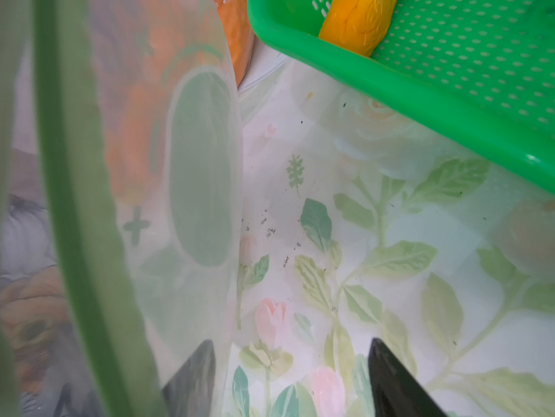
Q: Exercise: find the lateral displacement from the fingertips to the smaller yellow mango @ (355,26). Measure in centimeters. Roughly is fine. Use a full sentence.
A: The arm's lateral step to align the jaws with the smaller yellow mango @ (355,26) is 5 cm to the right.
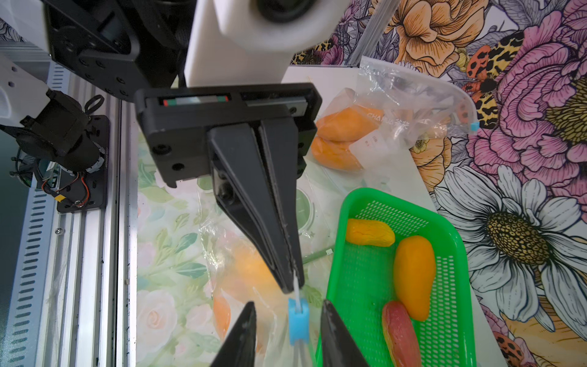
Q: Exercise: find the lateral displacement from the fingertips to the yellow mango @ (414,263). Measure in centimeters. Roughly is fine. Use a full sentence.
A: The arm's lateral step to align the jaws with the yellow mango @ (414,263) is 25 cm to the right.
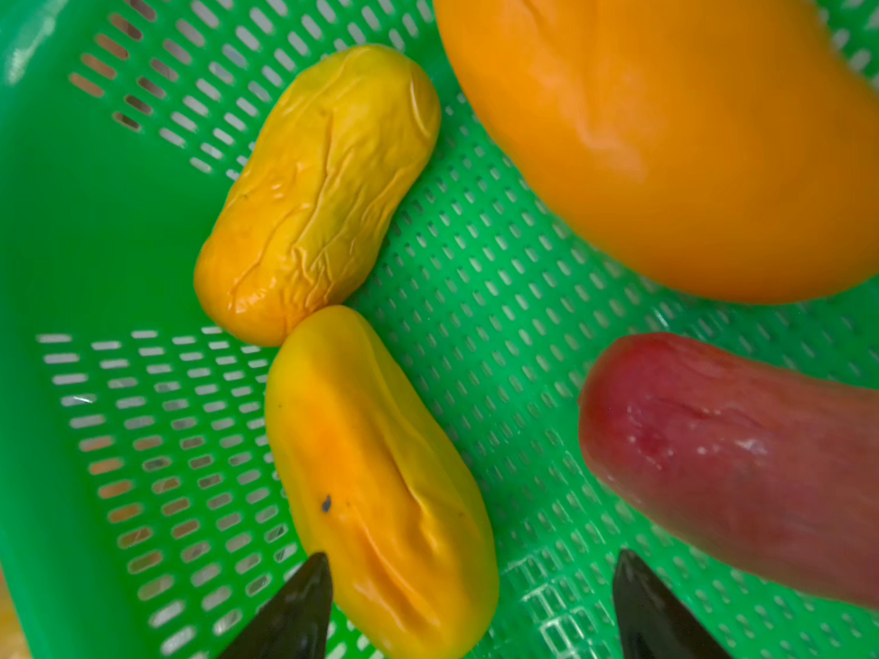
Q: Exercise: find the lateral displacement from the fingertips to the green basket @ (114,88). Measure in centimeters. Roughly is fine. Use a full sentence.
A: The arm's lateral step to align the jaws with the green basket @ (114,88) is 12 cm to the left.
